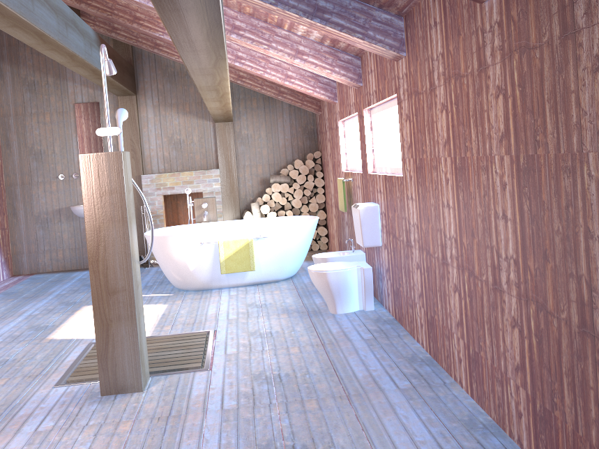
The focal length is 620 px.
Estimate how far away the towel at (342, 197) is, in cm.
675.1
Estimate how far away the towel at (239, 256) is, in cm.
654.1
